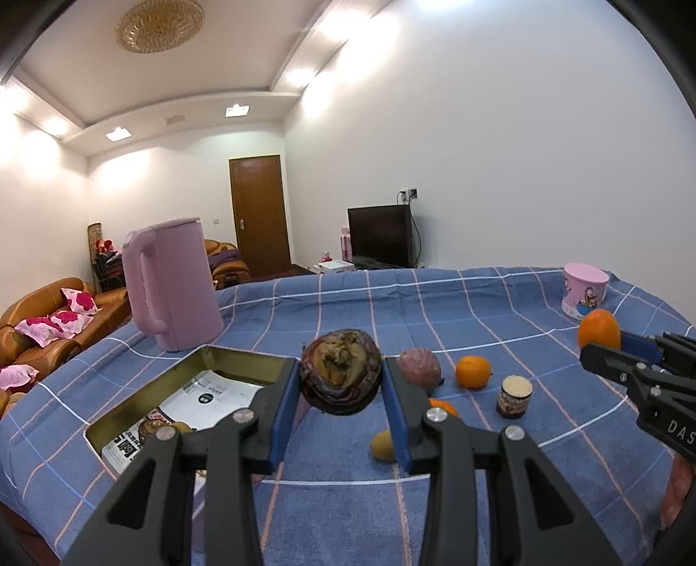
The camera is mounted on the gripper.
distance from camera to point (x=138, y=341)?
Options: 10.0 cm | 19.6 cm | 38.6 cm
38.6 cm
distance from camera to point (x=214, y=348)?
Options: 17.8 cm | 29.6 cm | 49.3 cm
29.6 cm
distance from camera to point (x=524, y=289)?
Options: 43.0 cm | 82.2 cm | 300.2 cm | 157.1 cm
43.0 cm
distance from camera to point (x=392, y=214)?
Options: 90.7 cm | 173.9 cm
173.9 cm
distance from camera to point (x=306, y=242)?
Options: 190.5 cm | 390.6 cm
390.6 cm
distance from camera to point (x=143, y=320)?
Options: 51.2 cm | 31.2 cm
31.2 cm
